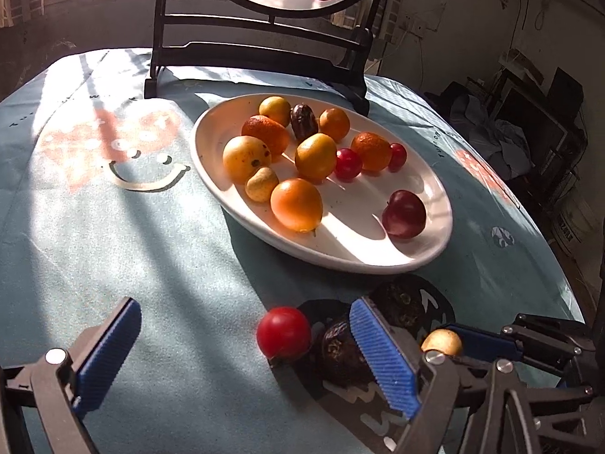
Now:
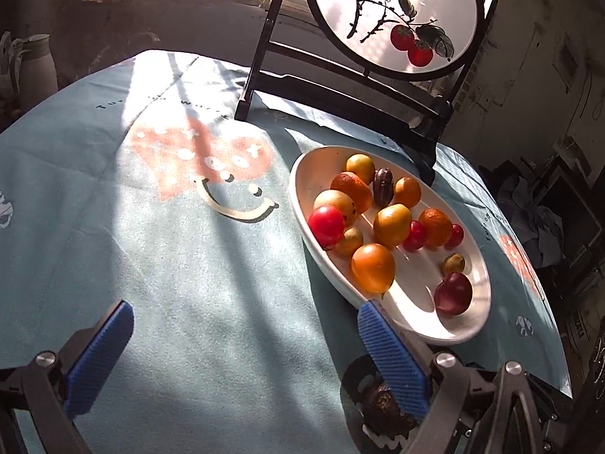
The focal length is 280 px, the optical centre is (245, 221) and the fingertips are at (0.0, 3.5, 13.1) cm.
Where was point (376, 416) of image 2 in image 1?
[332, 368]
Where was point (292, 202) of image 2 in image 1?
[194, 159]
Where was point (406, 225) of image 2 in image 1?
[330, 153]
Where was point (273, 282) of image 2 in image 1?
[189, 244]
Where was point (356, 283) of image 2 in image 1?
[280, 227]
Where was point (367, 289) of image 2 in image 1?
[293, 230]
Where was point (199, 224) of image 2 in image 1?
[107, 205]
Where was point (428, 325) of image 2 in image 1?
[381, 254]
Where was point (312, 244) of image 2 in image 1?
[218, 196]
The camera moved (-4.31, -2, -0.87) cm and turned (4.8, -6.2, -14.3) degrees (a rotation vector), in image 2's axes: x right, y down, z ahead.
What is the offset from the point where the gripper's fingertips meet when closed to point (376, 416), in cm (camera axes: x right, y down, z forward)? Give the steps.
In image 1: (332, 368)
Lens distortion: too large to triangulate
Depth ≈ 12.6 cm
Right of the camera ≈ 8.0 cm
Down from the camera ≈ 12.0 cm
From the fingertips = (right, down, depth) - fingertips = (8.0, 12.0, 12.6) - (0.0, 3.5, 13.1) = (8.0, 8.5, -0.5) cm
Is that point where the fingertips would close? no
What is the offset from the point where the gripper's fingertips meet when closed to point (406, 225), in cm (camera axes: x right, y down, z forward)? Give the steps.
In image 1: (330, 153)
Lens distortion: too large to triangulate
Depth ≈ 23.1 cm
Right of the camera ≈ 15.1 cm
Down from the camera ≈ 0.4 cm
From the fingertips = (right, down, depth) - fingertips = (15.1, 0.4, 23.1) - (0.0, 3.5, 13.1) = (15.1, -3.1, 10.0) cm
Is that point where the fingertips would close? no
